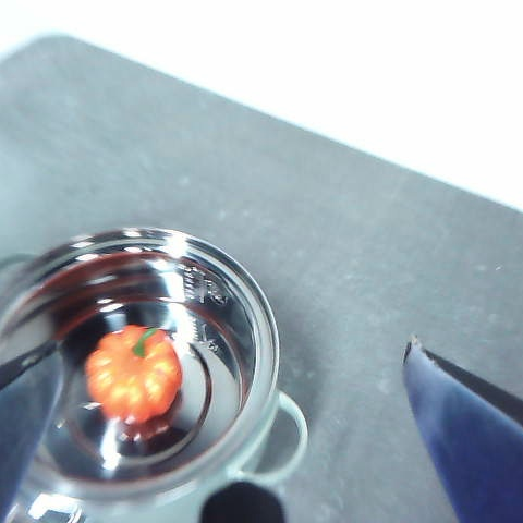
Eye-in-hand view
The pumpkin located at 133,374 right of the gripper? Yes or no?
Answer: No
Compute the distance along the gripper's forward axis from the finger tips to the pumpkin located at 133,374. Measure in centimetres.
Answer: About 22.3 cm, forward only.
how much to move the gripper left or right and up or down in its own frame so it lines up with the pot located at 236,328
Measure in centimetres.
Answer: You'd move 0.3 cm to the right and 14.4 cm down.
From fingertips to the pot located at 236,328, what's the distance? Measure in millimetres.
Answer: Close to 307 mm.
